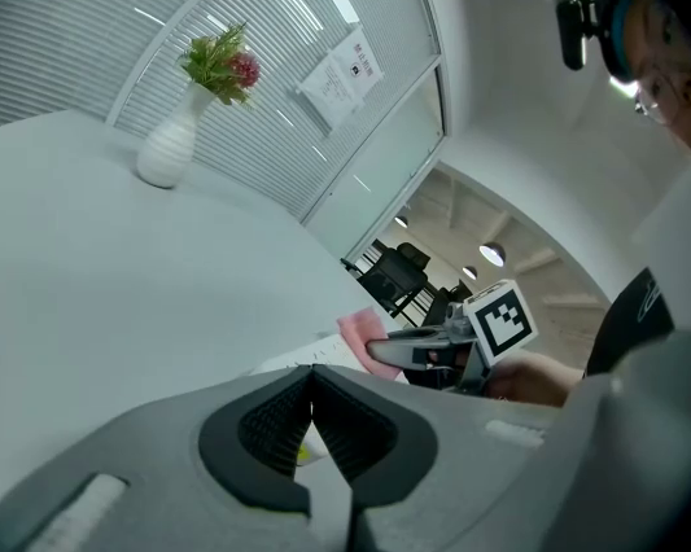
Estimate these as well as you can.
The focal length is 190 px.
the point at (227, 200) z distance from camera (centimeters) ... 46
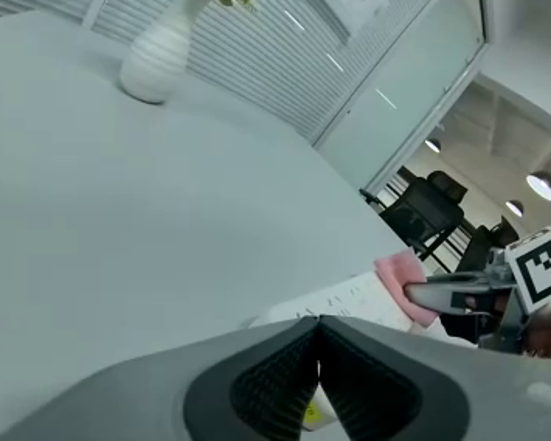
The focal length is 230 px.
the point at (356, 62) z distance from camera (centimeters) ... 98
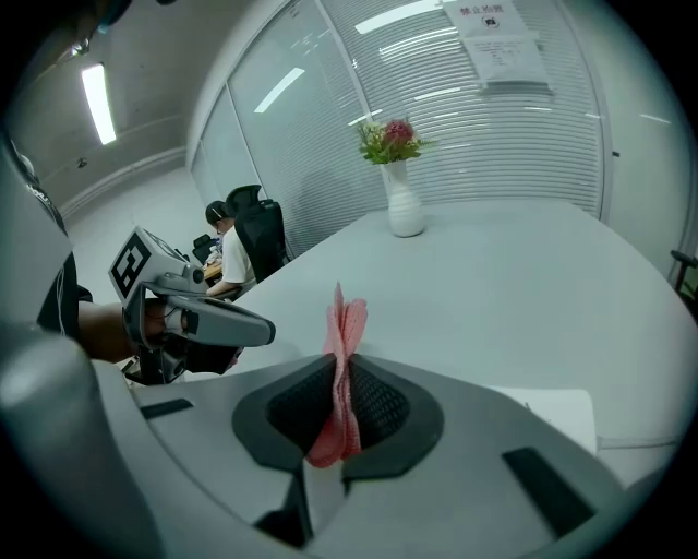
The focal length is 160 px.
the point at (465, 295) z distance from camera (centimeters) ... 20
